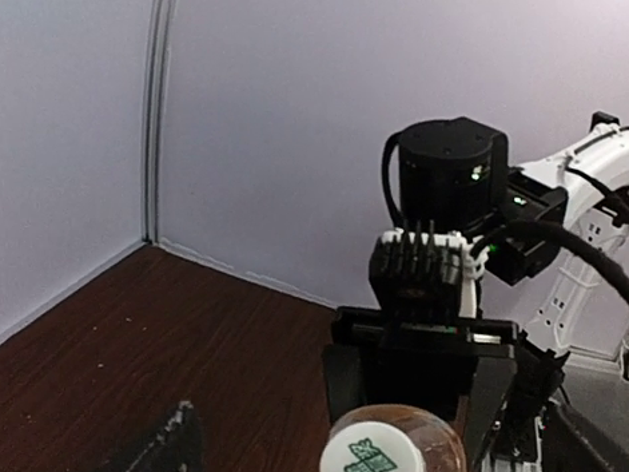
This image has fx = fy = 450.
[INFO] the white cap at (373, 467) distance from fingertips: 2cm
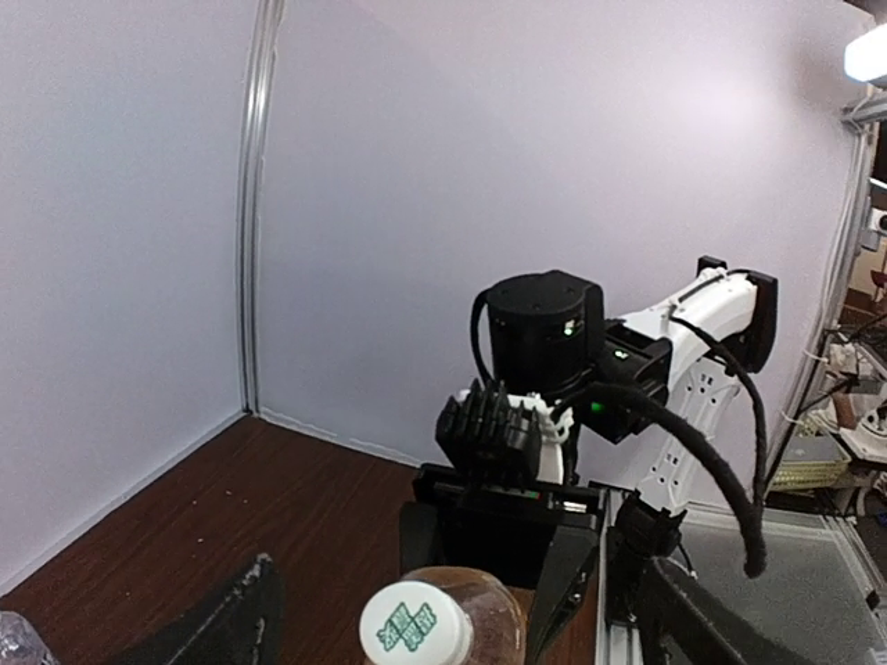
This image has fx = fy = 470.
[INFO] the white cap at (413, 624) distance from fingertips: 3cm
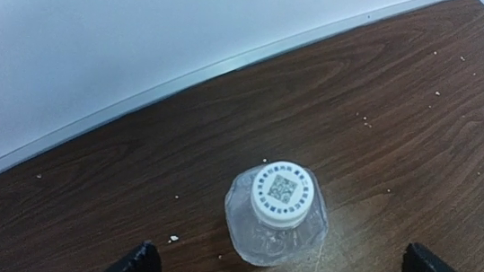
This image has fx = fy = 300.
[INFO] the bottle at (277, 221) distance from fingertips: 4cm
